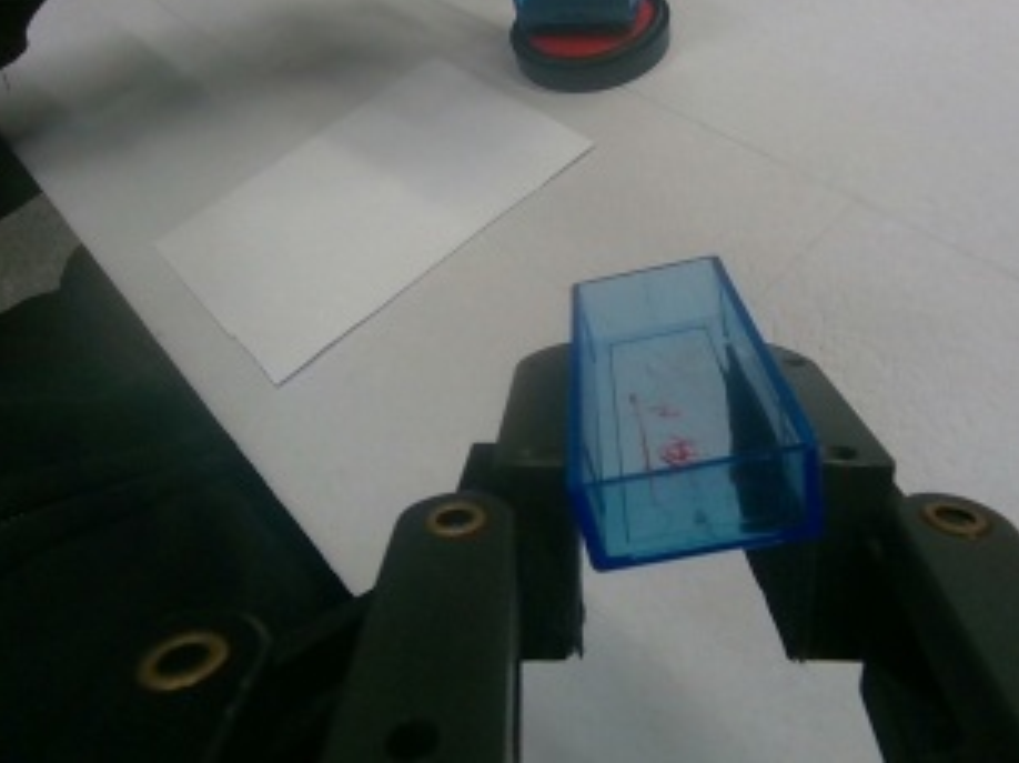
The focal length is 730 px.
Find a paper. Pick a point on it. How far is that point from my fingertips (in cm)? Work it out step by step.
Where the fingertips would meet: at (652, 404), depth: about 11.2 cm
Paper: at (304, 251), depth: about 27.2 cm
Forward = object depth - fingertip depth = 27.2 - 11.2 = 16.0 cm
Right of the fingertips: about -11.8 cm
Down from the fingertips: about -4.8 cm
Straight-line distance = sqrt(forward^2 + right^2 + down^2) = sqrt(16.0^2 + (-11.8)^2 + (-4.8)^2) = 20.5 cm
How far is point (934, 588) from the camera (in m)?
0.062
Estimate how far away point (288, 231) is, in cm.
28.0
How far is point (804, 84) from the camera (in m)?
0.284
